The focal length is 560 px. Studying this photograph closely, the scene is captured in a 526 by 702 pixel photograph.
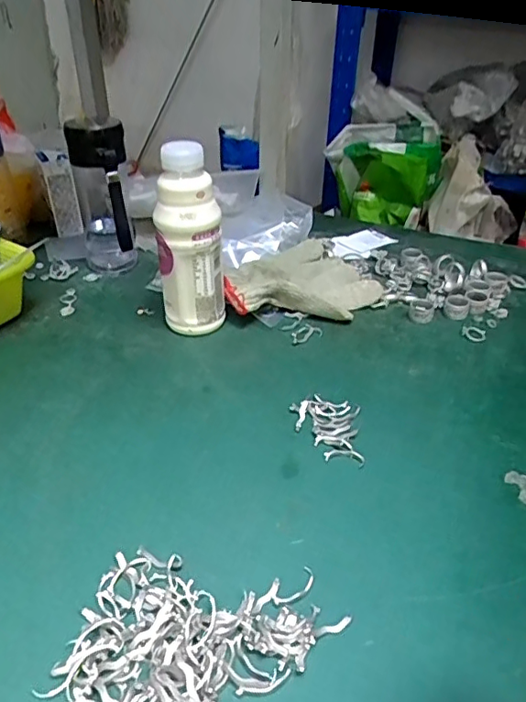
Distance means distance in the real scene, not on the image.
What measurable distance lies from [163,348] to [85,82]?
51.3 cm

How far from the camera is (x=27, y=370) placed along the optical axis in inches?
22.04

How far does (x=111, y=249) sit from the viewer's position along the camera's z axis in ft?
2.388

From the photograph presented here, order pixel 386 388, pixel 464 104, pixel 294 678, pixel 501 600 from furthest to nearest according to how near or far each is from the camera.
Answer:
pixel 464 104 > pixel 386 388 > pixel 501 600 > pixel 294 678

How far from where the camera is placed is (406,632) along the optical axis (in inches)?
13.37

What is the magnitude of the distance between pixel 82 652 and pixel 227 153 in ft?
6.569

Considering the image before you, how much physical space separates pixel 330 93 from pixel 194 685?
1.892 metres

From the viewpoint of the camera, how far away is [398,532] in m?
0.398

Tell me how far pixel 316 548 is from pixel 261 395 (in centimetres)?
17.4

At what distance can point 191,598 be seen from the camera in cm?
35.2

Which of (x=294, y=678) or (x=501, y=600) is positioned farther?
(x=501, y=600)

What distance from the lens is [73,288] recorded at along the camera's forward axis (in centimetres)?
69.4

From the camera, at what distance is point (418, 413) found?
1.652ft

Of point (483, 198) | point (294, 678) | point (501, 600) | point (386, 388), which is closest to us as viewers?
point (294, 678)

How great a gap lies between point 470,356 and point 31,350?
458 millimetres

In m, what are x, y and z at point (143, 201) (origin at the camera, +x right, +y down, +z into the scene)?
(-0.166, -0.209, 0.776)

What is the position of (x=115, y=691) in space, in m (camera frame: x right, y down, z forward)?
(-0.082, 0.189, 0.310)

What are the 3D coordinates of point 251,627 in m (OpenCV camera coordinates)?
(-0.007, 0.167, 0.336)

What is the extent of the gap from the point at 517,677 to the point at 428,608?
0.058 meters

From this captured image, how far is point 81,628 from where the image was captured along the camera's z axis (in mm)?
339

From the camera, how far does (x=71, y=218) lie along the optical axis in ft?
2.601

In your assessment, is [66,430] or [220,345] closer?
[66,430]

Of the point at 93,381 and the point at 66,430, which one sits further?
the point at 93,381
